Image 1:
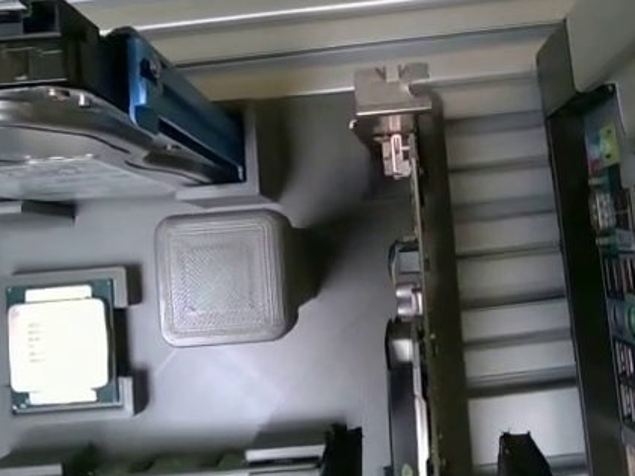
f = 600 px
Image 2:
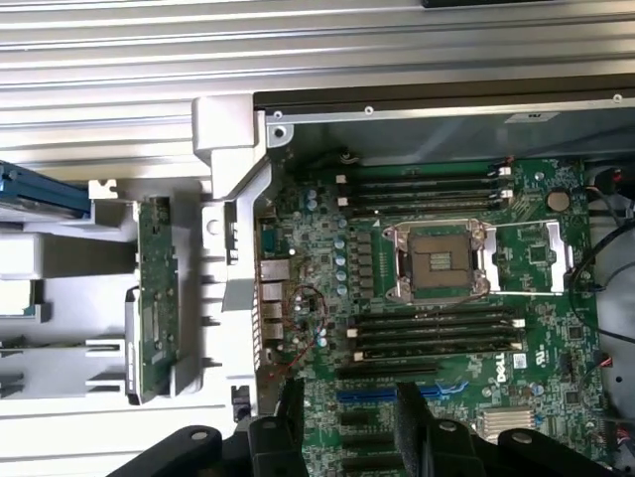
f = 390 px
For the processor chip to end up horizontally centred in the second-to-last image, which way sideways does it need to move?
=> right
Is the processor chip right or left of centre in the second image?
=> right
